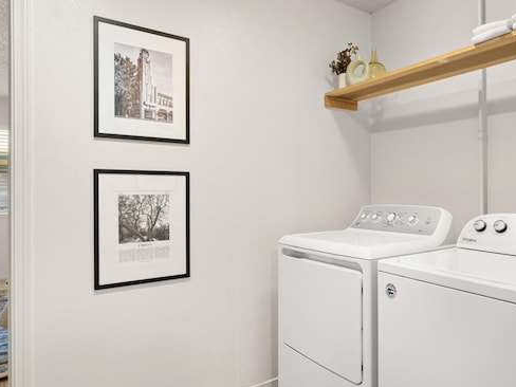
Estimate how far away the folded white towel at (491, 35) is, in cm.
155.3
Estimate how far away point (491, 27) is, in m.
1.55
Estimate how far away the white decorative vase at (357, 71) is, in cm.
227.2
